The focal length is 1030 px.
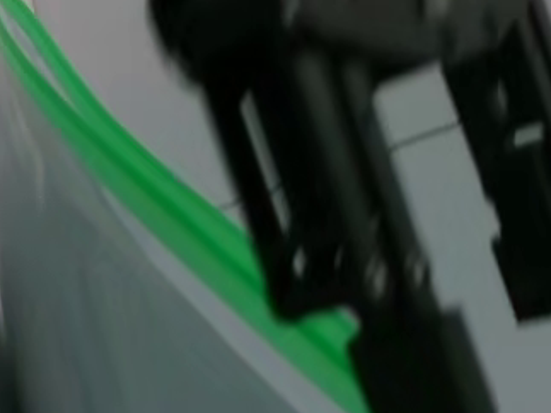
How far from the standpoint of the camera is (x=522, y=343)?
18.38 inches

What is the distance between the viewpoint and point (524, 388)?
45.7 cm

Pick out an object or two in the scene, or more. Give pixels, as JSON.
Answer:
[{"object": "zipper", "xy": [159, 222]}]

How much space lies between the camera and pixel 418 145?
20.88 inches

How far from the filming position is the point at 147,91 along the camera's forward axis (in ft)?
1.97
